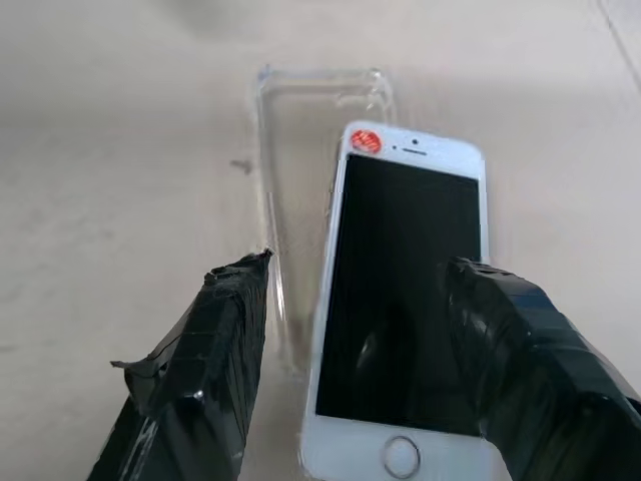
* **3D dist the spot at [322, 52] to the spot at [305, 275] (m):** 0.10
* **the spot at [486, 253] depth estimate (m):** 0.14
* **distance from camera to the spot at [183, 108] (m):** 0.15
* **z offset the spot at [322, 52] from the spot at [195, 302] (m):** 0.10
* **Euclidean the spot at [486, 253]–the spot at [315, 328] (m):** 0.07
